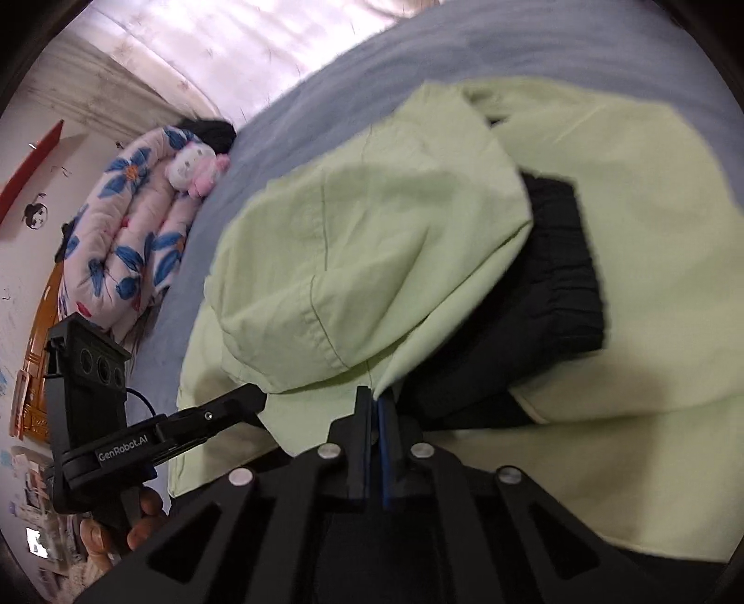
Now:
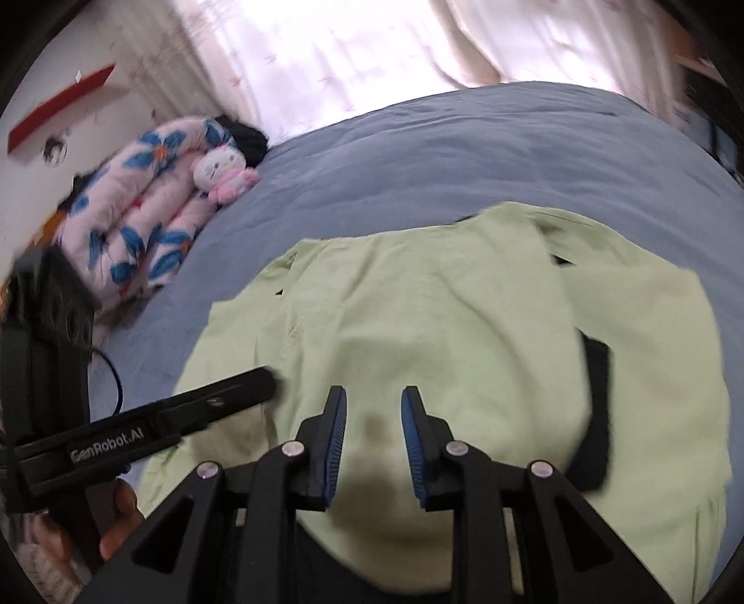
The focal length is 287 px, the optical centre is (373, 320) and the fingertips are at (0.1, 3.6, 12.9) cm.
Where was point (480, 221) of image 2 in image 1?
[407, 107]
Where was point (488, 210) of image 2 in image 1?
[414, 95]
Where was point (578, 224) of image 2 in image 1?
[512, 82]
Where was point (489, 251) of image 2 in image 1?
[417, 128]
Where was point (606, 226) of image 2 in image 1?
[546, 78]
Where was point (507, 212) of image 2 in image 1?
[430, 89]
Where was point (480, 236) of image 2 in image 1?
[408, 119]
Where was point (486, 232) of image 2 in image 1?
[413, 114]
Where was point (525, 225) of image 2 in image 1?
[450, 94]
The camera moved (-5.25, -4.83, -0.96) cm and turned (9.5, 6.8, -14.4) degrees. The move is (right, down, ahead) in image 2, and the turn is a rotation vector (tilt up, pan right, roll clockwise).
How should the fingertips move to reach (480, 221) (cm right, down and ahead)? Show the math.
Match in image 1: (407, 107)
Lens distortion: too large to triangulate
Depth by eye ≈ 23.6 cm
Right of the camera ≈ 9.6 cm
Down from the camera ≈ -9.0 cm
From the fingertips = (right, down, depth) - fingertips = (9.6, -9.0, 23.6) - (0.1, 3.6, 12.9) = (9.5, -12.6, 10.7) cm
Between the fingers? no
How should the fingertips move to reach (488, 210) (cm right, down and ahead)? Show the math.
Match in image 1: (414, 95)
Lens distortion: too large to triangulate
Depth by eye ≈ 23.6 cm
Right of the camera ≈ 10.6 cm
Down from the camera ≈ -10.2 cm
From the fingertips = (right, down, depth) - fingertips = (10.6, -10.2, 23.6) - (0.1, 3.6, 12.9) = (10.5, -13.8, 10.7) cm
Between the fingers? no
